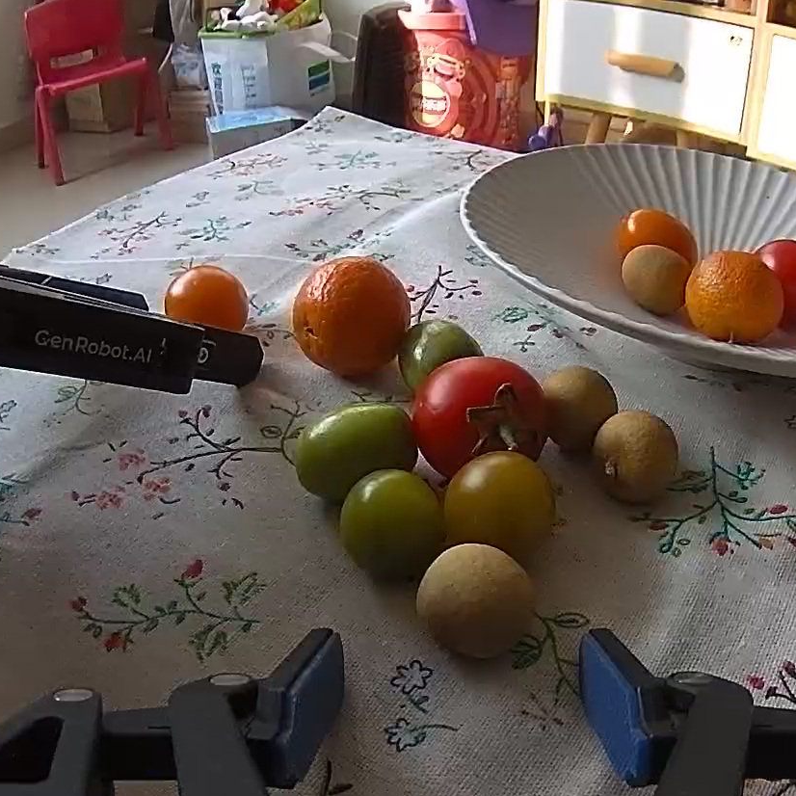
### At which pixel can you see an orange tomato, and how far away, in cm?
[205, 300], 25.1 cm

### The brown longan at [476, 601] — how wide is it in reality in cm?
2.6 cm.

